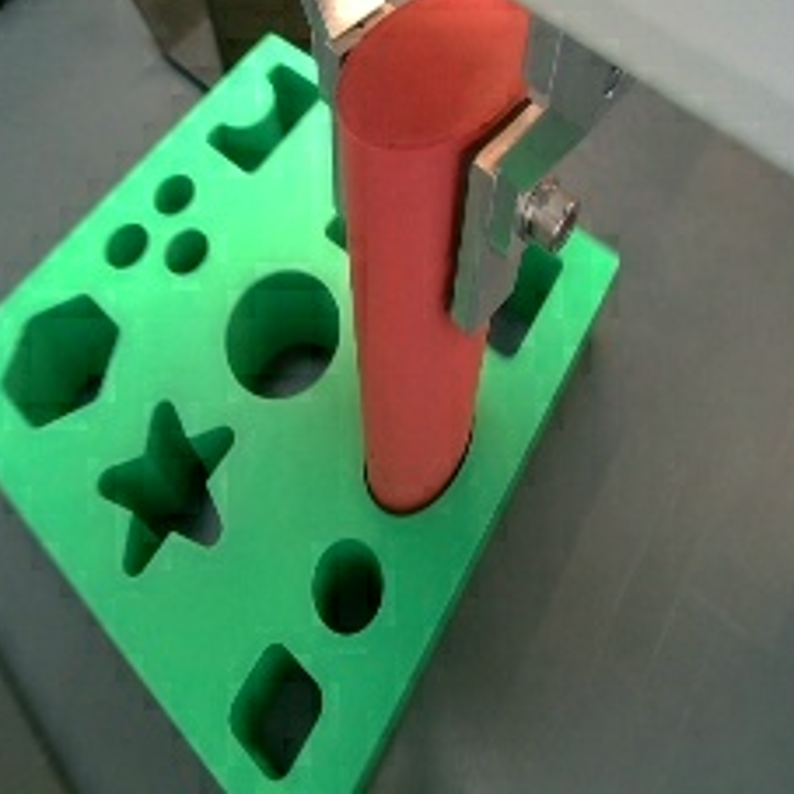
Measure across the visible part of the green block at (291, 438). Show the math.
Physical size ≈ 23.5 cm
Endpoints: (33, 275), (479, 558)
Size in the image = √((479 - 33)² + (558 - 275)²) = 528 px
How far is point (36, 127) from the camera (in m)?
0.38
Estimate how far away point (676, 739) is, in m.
0.23
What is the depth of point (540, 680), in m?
0.23
